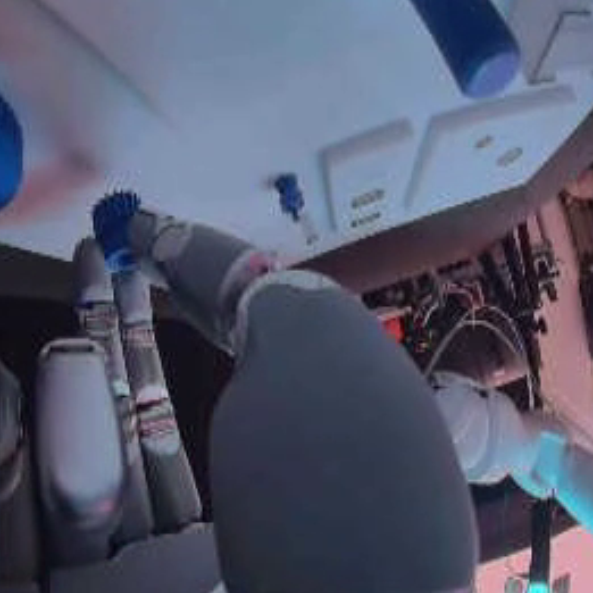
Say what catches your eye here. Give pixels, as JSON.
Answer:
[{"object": "small blue gear", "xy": [117, 221]}]

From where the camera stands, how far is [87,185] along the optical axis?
0.373 feet

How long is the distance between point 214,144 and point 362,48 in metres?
0.068

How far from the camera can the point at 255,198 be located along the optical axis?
7.27 inches

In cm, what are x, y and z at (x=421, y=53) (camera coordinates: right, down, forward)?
(5.6, -8.0, 11.5)

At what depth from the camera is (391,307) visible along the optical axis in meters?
1.590

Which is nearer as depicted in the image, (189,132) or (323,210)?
(189,132)

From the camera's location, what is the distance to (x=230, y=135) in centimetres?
12.7

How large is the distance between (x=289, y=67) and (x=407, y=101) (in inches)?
2.76

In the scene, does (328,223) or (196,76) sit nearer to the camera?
(196,76)

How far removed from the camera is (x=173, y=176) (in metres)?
0.137

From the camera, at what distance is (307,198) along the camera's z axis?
0.205m

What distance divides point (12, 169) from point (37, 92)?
23 millimetres

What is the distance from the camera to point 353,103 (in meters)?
0.133

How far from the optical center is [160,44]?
0.233ft

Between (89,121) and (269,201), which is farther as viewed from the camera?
(269,201)

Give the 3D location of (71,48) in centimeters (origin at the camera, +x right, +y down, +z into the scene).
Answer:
(-5.7, -6.0, 6.2)

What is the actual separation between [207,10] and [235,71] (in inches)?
0.95
